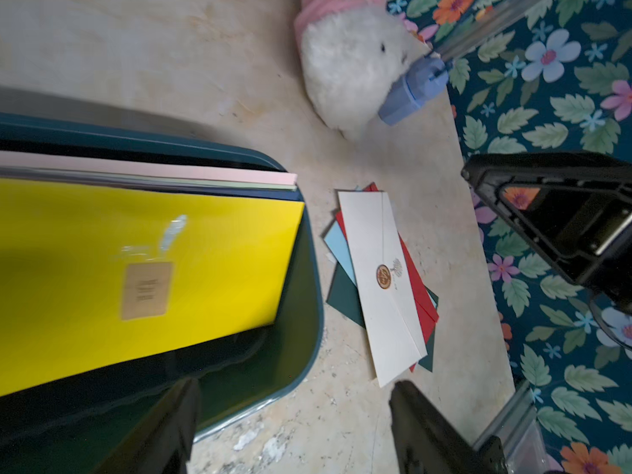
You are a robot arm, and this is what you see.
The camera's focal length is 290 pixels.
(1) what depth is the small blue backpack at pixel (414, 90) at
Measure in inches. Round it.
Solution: About 17 inches
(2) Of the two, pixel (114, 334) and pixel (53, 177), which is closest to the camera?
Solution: Pixel (53, 177)
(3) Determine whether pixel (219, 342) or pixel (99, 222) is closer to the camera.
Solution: Pixel (99, 222)
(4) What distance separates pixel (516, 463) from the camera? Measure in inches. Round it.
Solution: About 21 inches
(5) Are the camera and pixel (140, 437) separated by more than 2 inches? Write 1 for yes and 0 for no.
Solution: 1
